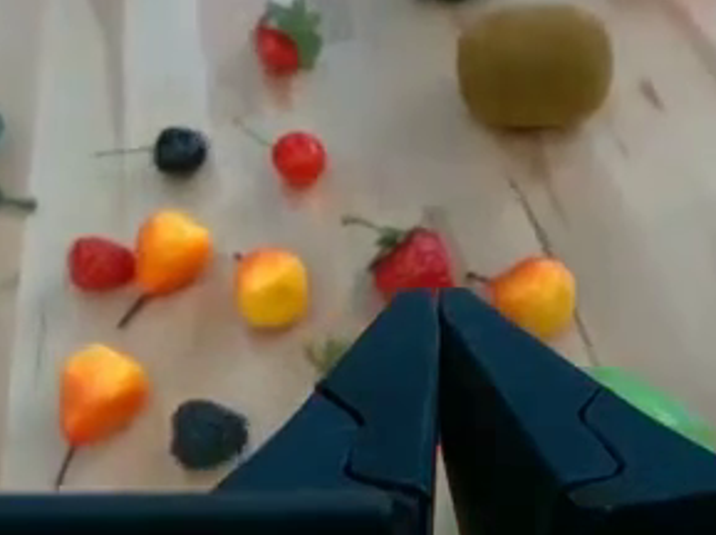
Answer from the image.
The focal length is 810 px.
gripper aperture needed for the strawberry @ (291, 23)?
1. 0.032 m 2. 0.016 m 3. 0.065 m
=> 1.
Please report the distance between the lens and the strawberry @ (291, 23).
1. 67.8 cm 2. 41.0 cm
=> 2.
